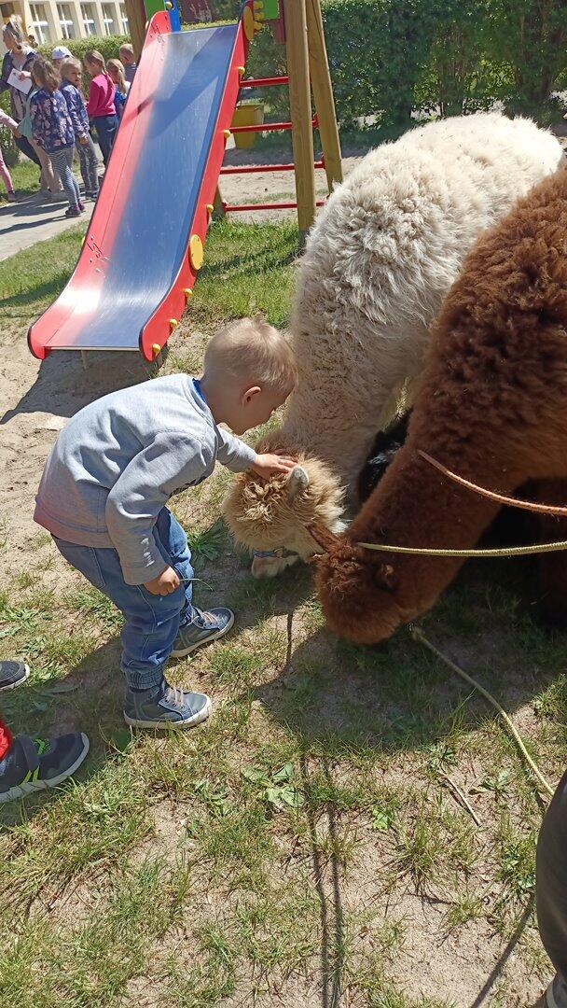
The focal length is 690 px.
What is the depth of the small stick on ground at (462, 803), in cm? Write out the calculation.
Opposite edges: (441, 771), (481, 826)
Physical size ≈ 24.8 cm
Size in the image = √((481 − 441)² + (826 − 771)²) = 68 px
Distance = focal length × physical size ÷ size in the image = 690 × 24.8 ÷ 68 = 251.6 cm
